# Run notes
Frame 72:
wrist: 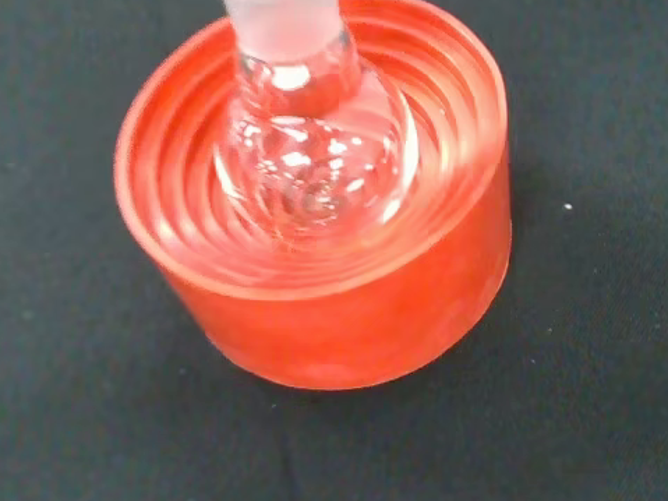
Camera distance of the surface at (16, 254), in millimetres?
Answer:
258
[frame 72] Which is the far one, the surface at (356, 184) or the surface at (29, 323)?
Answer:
surface at (29, 323)
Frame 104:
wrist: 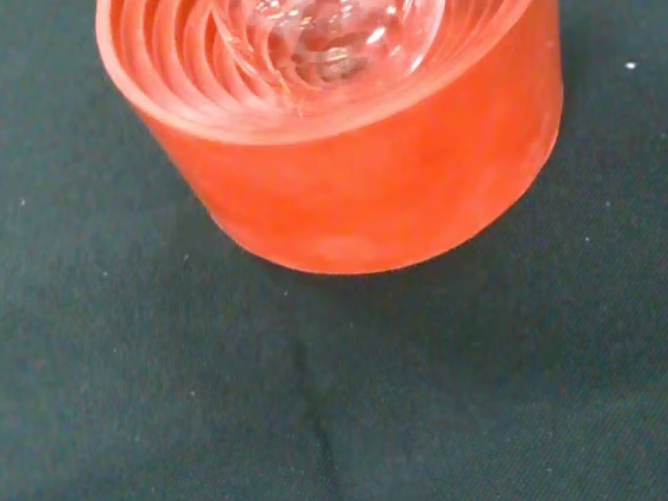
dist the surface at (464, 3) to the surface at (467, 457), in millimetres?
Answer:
90
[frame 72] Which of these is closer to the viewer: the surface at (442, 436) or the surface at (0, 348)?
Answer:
surface at (442, 436)
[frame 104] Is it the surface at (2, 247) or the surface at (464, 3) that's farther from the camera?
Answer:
surface at (2, 247)
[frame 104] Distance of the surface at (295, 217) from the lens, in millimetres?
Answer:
169
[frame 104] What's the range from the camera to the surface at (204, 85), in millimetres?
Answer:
178
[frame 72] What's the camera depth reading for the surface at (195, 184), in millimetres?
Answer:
209
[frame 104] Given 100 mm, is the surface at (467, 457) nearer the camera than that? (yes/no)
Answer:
No.
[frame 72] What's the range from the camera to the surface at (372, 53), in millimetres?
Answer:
217
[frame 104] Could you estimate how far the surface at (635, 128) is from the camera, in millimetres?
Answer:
192
